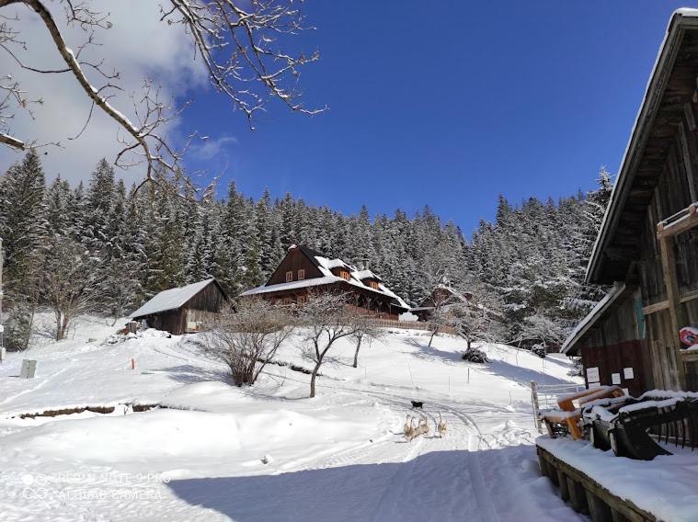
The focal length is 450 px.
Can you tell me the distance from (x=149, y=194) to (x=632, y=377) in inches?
317

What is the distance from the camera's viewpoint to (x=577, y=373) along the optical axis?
28844mm

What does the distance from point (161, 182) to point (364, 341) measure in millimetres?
38715

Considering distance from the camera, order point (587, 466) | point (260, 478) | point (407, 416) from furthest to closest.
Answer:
point (407, 416) → point (260, 478) → point (587, 466)

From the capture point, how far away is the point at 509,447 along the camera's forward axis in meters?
12.2

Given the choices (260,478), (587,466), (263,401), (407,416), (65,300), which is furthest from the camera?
(65,300)

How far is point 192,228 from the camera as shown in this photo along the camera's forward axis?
6425 cm

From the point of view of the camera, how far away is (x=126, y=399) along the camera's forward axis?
2150cm

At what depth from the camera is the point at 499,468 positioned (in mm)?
9656

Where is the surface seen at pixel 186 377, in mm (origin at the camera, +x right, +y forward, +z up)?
(-9897, 27297, -7073)

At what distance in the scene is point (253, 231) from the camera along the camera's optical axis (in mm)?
65062

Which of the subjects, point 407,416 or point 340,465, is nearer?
point 340,465

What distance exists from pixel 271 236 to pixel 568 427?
211ft

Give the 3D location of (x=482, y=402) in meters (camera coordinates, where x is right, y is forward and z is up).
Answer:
(7.15, 24.06, -7.62)

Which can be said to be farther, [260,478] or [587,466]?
[260,478]

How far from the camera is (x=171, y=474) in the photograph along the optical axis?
9.34 metres

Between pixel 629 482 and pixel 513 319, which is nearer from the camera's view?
pixel 629 482

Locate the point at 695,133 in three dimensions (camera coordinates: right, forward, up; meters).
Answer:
(4.66, 6.04, 1.71)

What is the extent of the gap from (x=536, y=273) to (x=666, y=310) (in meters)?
49.7

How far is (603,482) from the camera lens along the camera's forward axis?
4.45m

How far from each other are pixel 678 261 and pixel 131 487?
970cm

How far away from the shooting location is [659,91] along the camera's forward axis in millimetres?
5902

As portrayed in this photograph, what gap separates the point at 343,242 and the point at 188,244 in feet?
80.6
